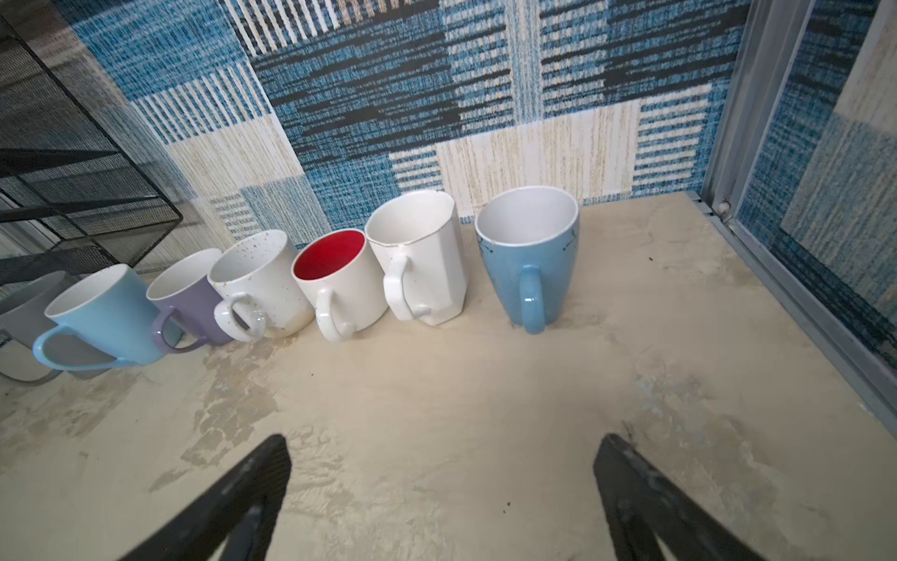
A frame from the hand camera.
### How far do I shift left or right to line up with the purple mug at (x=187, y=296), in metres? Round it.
0.28 m to the left

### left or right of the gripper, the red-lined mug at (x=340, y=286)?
Left

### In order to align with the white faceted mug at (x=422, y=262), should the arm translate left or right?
Left

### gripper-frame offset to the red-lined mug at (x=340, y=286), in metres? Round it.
0.10 m to the left, then 0.06 m down, then 0.21 m forward

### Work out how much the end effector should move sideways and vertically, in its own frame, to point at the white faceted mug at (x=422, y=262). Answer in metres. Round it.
0.01 m to the left, then 0.02 m down

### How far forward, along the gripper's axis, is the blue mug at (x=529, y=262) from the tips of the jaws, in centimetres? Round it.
About 15 cm

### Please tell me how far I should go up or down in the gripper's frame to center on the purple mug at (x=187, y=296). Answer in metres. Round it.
0.09 m down

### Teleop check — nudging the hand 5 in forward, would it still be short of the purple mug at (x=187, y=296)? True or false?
True

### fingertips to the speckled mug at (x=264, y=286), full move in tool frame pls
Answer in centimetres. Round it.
18 cm to the left, then 7 cm down, then 23 cm forward

